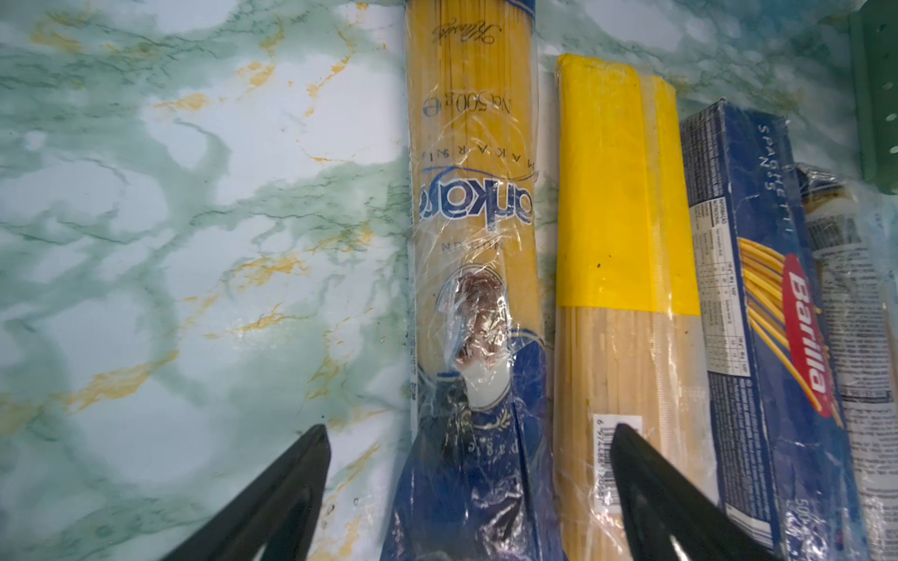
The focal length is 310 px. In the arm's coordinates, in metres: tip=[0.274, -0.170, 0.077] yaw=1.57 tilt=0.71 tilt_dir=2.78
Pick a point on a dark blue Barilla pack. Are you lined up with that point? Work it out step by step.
Dark blue Barilla pack: at (778, 417)
Going straight down, the gripper lands at: (438, 410)
Offset right in the picture ≈ 0.187 m
Offset up in the picture ≈ -0.015 m
Picture right, in the arm's axes = (cos(yaw), sin(yaw)) = (cos(1.57), sin(1.57)) = (0.001, 1.000)
Picture up, in the arm's axes = (-sin(yaw), cos(yaw)) = (-1.000, 0.001)
Move = offset right · picture right + offset up · picture up = 0.187 · (0.001, 1.000) + (-0.015) · (-1.000, 0.001) = (0.015, 0.187) m
Target = tip + move = (0.274, -0.170) + (0.015, 0.187) = (0.289, 0.017) m
Distance to move = √(0.015² + 0.187²) = 0.188 m
Lined up (within 0.02 m)? 0.188 ≥ 0.02, so no
